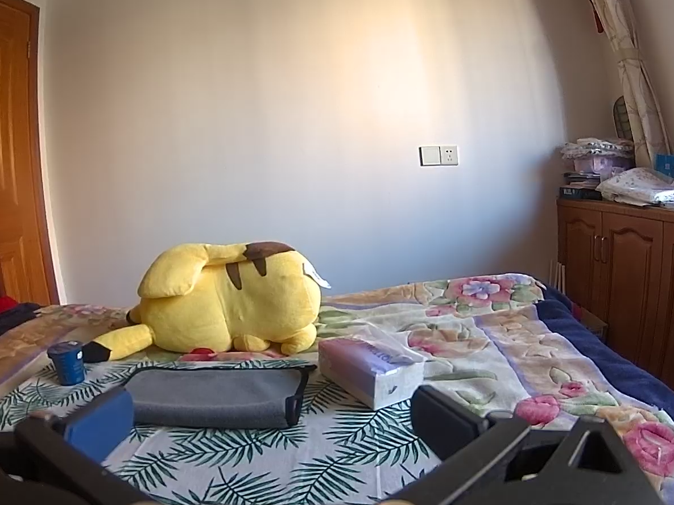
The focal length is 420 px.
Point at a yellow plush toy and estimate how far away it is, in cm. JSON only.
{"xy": [207, 296], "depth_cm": 84.5}
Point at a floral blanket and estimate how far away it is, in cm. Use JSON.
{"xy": [488, 347], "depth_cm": 71.6}
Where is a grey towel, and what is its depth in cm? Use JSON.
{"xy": [197, 399], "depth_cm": 58.6}
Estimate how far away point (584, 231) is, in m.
1.378
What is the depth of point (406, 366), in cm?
54.2
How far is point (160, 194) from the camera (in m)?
1.887
